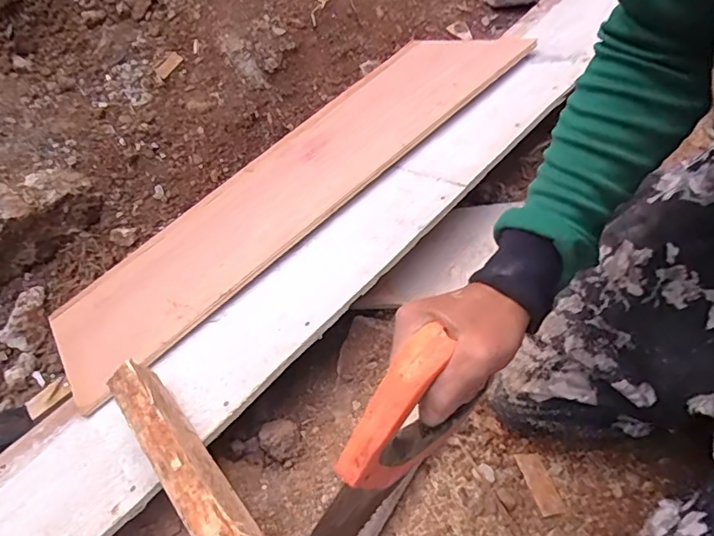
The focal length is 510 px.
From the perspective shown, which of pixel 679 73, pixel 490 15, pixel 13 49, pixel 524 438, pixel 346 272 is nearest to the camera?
pixel 679 73

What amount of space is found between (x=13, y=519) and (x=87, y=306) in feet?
1.158

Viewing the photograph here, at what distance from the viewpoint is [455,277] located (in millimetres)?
783

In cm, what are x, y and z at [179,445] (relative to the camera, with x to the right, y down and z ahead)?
(-18.1, 18.1, 50.9)

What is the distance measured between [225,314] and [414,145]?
0.400 meters

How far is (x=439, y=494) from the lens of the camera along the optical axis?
23.11 inches

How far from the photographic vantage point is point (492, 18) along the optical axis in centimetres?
123.1

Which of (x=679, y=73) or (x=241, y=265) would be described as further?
(x=241, y=265)

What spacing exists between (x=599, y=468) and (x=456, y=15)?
1.023 meters

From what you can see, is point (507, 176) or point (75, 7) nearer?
point (507, 176)

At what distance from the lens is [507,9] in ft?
4.081

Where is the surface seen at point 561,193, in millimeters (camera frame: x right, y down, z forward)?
(146, -53, 382)

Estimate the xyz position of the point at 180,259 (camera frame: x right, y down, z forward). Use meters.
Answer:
(-0.292, -0.014, 0.829)

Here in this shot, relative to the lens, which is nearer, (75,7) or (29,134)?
(29,134)

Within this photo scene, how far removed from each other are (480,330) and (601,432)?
0.311 meters

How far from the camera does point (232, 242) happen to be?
2.596 feet

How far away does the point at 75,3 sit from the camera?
1046 mm

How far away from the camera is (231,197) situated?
925 millimetres

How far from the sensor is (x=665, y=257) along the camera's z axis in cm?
48.0

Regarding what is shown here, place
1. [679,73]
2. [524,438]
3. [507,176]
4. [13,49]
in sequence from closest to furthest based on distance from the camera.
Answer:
[679,73] < [524,438] < [507,176] < [13,49]

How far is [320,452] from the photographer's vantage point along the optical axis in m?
0.634

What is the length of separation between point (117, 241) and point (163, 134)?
0.755ft

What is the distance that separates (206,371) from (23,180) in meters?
0.516
